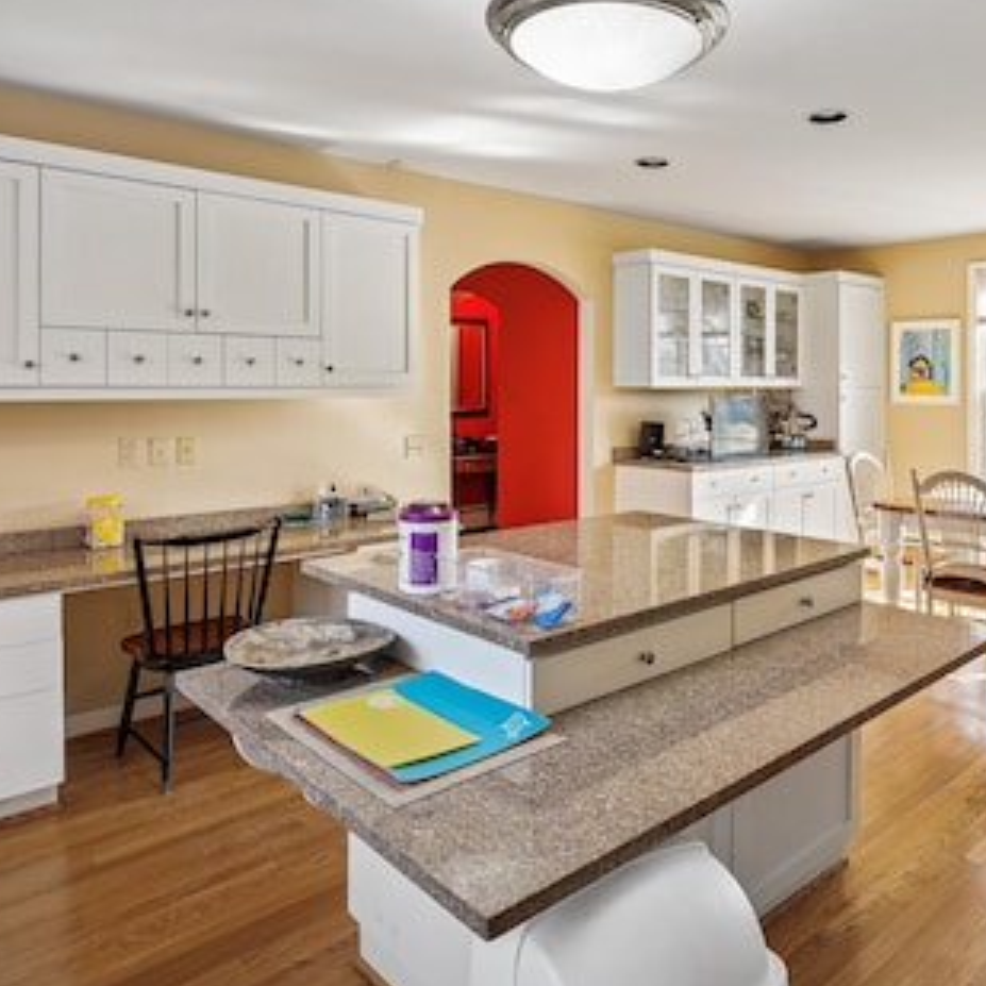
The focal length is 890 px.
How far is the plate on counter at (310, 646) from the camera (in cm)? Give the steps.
Edge pixels: (224, 645), (394, 645)
True size ≈ 35.8 cm
Size in pixels = 394 - 224 = 170 px
Distance = focal length * true size / size in pixels = 890 * 35.8 / 170 = 187.4 cm
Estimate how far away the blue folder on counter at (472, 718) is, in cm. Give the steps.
Edge pixels: (392, 775), (547, 717)
True size ≈ 30.3 cm
Size in pixels = sqrt((547 - 392)^2 + (775 - 717)^2) = 165 px
Distance = focal length * true size / size in pixels = 890 * 30.3 / 165 = 163.4 cm
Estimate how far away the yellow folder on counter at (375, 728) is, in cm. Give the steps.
Edge pixels: (298, 714), (475, 741)
True size ≈ 31.8 cm
Size in pixels = sqrt((475 - 298)^2 + (741 - 714)^2) = 179 px
Distance = focal length * true size / size in pixels = 890 * 31.8 / 179 = 158.1 cm
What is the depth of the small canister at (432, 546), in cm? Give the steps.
Edge pixels: (428, 500), (428, 593)
True size ≈ 21.0 cm
Size in pixels = 593 - 500 = 93 px
Distance = focal length * true size / size in pixels = 890 * 21.0 / 93 = 201.0 cm
